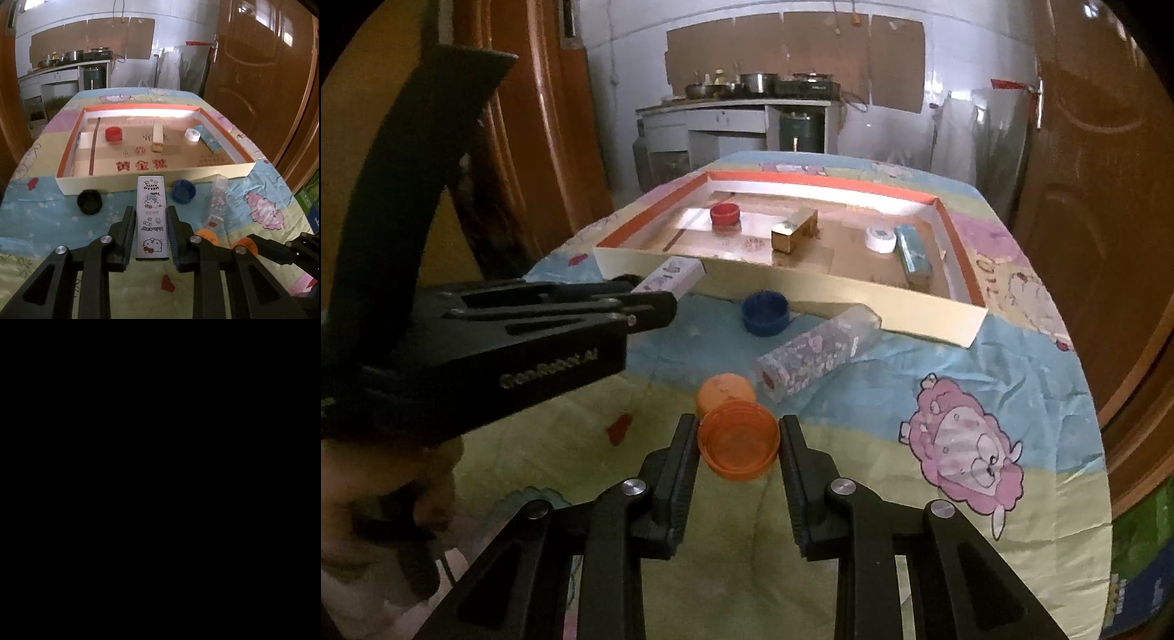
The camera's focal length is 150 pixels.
Prompt: depth check: the kitchen counter at pixel (67, 66) vs the tan block at pixel (157, 137), which is farther
[A] the kitchen counter
[B] the tan block
Response: [A]

Prompt: The black cap at pixel (89, 201) — depth?
[A] 0.31 m
[B] 0.16 m
Response: [B]

Prompt: camera to the white cap at pixel (192, 135) longer than camera to the red cap at pixel (113, 134)?
[A] No
[B] Yes
Response: [B]

Prompt: Farther one, the shallow cardboard tray at pixel (120, 180) or the blue box at pixel (209, 141)?
[A] the blue box
[B] the shallow cardboard tray
Response: [A]

Prompt: i need the depth for the long white Hello Kitty box at pixel (152, 213)
[A] 0.11 m
[B] 0.25 m
Response: [A]

